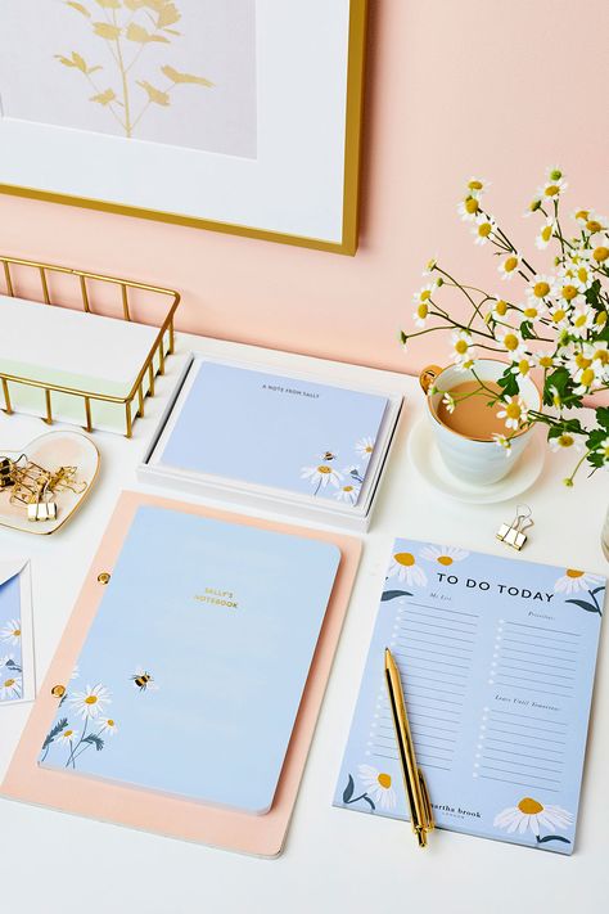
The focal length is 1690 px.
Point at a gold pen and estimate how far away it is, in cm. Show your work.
Position in the image: (409, 756)
Opposite edges: (386, 648), (424, 846)
Size in the image = sqrt((424 - 386)^2 + (846 - 648)^2) = 202 px
Actual size: about 13.3 cm
Distance = focal length * actual size / size in the image = 1690 * 13.3 / 202 = 111.3 cm
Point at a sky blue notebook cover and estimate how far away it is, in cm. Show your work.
Position in the image: (195, 661)
Opposite edges: (129, 782), (267, 532)
Size in the image = sqrt((267 - 129)^2 + (782 - 532)^2) = 286 px
Actual size: about 19.8 cm
Distance = focal length * actual size / size in the image = 1690 * 19.8 / 286 = 117.0 cm
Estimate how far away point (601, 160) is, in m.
1.159
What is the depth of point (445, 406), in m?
1.238
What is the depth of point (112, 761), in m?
1.124
